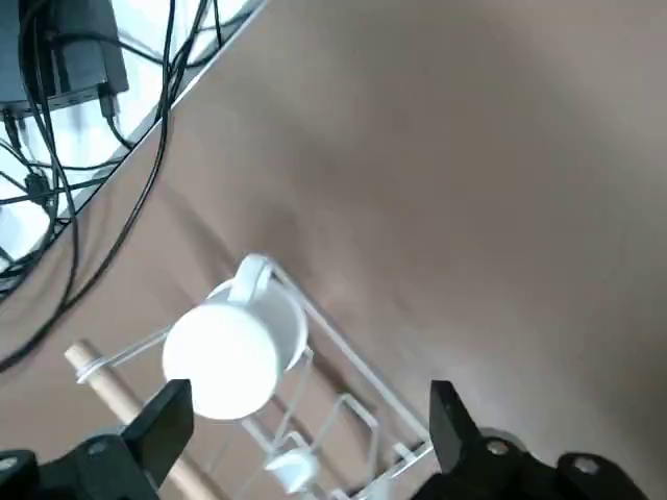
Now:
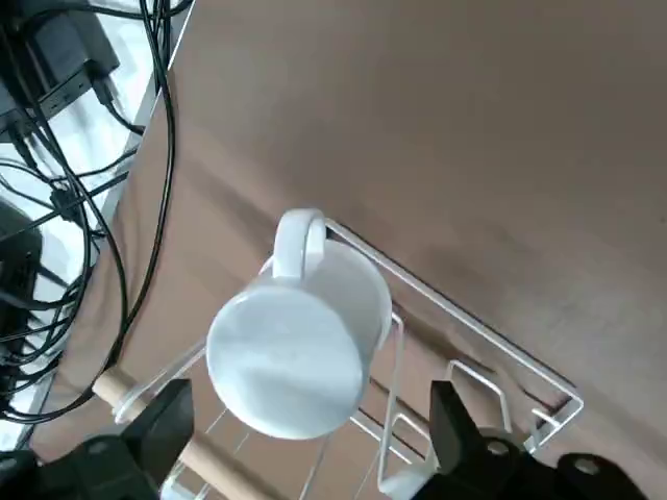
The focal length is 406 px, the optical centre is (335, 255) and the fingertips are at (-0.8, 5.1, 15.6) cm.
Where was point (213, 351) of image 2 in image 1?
[170, 344]
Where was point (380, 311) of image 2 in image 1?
[296, 341]
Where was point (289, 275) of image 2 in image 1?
[241, 300]
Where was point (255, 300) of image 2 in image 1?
[215, 314]
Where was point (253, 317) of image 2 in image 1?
[210, 325]
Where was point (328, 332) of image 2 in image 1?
[259, 347]
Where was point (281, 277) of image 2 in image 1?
[235, 300]
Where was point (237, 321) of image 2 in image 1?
[197, 326]
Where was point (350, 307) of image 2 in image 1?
[277, 333]
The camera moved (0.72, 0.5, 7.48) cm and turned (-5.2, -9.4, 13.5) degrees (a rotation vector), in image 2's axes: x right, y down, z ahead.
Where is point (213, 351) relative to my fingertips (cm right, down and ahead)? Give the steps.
Same point in image 1: (170, 344)
Lens distortion: small
With the camera's turn undone = (170, 344) rotated by (5.2, 9.4, -13.5) degrees = (264, 329)
Disparity in x = 264 - 213 = 51 px
Pixels from centre = 264 - 335 = -71 px
Depth = (focal length * move right - pixels from centre * move ahead) / disparity = (406 * 0.72 - (-71) * 7.48) / 51 = (292.32 - (-531.08)) / 51 = 823.4 / 51 = 16.1 cm
Right of the camera = (x - centre x) * depth / focal length = (213 - 335) * 16.1 / 406 = -4.8 cm
Down from the camera = (y - centre y) * depth / focal length = (351 - 255) * 16.1 / 406 = 3.8 cm
From the fingertips = (right, down, depth) - fingertips = (-4.8, 3.8, 16.1) - (-0.8, 5.1, 15.6) = (-4.0, -1.3, 0.5) cm
Between the fingers? maybe
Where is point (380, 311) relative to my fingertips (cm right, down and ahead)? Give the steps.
Same point in image 1: (296, 341)
Lens distortion: small
With the camera's turn undone = (296, 341) rotated by (5.2, 9.4, -13.5) degrees = (379, 302)
Disparity in y = 302 - 311 = -9 px, too small to triangulate
Estimated depth ~ 19.0 cm
Right of the camera = (x - centre x) * depth / focal length = (380 - 335) * 19.0 / 406 = 2.1 cm
Down from the camera = (y - centre y) * depth / focal length = (311 - 255) * 19.0 / 406 = 2.6 cm
From the fingertips = (right, down, depth) - fingertips = (2.1, 2.6, 19.0) - (-0.8, 5.1, 15.6) = (2.9, -2.5, 3.4) cm
Between the fingers? no
